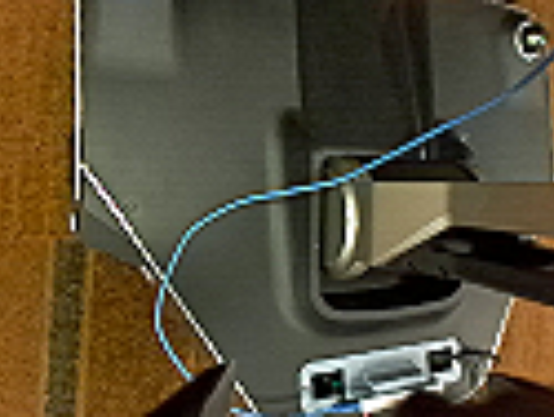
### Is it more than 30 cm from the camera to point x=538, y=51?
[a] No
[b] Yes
b

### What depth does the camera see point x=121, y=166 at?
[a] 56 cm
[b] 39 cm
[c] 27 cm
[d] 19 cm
b

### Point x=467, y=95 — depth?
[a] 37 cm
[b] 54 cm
b

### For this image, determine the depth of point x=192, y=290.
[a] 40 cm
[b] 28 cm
a

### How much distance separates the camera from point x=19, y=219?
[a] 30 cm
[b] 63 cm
b

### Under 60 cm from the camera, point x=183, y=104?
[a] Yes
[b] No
a

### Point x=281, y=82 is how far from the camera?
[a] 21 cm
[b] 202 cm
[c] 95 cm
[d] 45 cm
d

